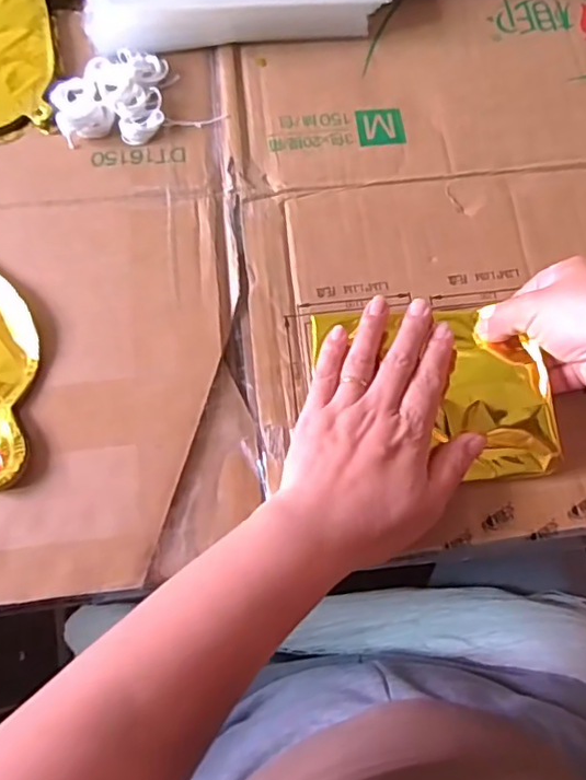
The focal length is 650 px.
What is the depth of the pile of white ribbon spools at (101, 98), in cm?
46.5
